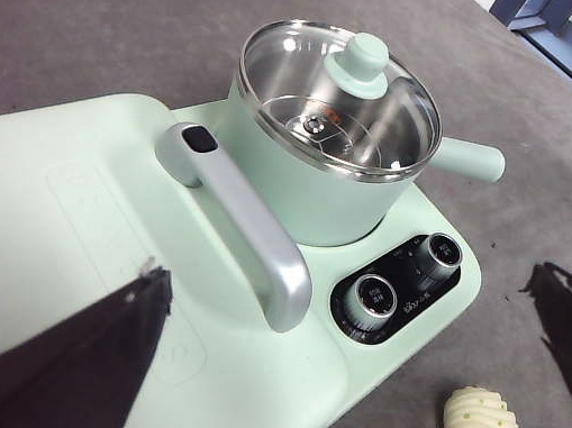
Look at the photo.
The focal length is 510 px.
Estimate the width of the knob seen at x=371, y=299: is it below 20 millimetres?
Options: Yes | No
No
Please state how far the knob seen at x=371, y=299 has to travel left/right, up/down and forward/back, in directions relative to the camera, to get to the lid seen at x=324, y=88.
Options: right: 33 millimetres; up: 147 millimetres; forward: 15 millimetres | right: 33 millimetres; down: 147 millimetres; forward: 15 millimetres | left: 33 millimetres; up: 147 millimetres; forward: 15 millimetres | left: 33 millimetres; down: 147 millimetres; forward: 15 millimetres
left: 33 millimetres; up: 147 millimetres; forward: 15 millimetres
